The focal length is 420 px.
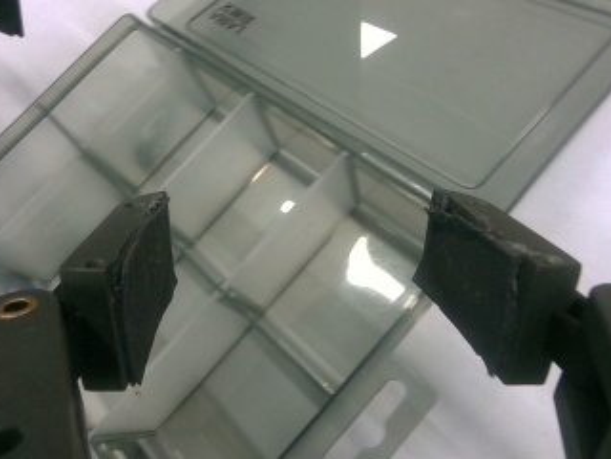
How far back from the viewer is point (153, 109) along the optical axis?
0.618 ft

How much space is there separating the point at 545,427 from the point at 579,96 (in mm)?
129

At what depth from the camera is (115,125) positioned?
0.178m

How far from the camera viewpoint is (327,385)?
0.510 ft

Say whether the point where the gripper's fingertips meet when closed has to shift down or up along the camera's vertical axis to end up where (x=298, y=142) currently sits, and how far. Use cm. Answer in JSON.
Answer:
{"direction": "up", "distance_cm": 4.8}

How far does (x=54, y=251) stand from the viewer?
192 mm

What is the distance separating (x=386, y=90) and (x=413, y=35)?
0.034 meters

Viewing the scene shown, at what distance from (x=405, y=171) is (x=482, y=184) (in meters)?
0.030

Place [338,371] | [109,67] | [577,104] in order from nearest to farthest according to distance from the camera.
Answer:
1. [338,371]
2. [577,104]
3. [109,67]

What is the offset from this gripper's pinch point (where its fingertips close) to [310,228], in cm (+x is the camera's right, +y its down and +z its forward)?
(0.3, -0.7, 4.6)

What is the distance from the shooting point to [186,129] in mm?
212

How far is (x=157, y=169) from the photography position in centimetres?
21.0

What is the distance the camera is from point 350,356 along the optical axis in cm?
15.8

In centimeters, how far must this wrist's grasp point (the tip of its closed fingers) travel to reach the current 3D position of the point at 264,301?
5.9

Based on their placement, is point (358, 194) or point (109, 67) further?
point (109, 67)

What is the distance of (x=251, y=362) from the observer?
0.165 m

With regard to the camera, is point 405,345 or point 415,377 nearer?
point 415,377

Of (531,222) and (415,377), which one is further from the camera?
(531,222)

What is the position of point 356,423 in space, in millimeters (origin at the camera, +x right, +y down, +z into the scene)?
(15, 56, 122)

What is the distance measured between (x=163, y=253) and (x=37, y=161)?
16.2 centimetres

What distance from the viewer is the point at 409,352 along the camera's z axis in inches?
6.14

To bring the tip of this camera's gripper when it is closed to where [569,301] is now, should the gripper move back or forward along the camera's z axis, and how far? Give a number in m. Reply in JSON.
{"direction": "back", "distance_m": 0.039}

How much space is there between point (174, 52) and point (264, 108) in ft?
0.165

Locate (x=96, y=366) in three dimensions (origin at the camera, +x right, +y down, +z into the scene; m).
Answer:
(-0.037, 0.024, 0.070)

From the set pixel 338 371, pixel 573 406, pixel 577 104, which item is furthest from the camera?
pixel 577 104

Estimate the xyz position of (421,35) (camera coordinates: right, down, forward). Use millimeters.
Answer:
(56, -95, 207)

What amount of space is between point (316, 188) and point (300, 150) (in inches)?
2.28
